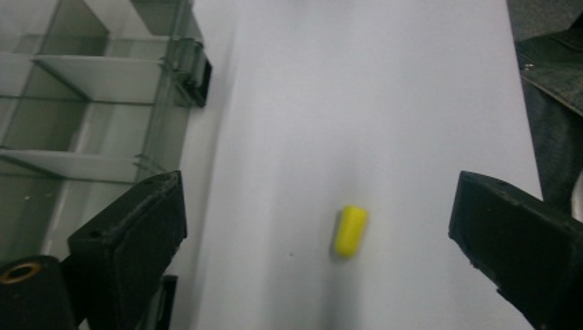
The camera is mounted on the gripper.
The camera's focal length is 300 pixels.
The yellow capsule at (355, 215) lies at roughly 15 cm from the camera.
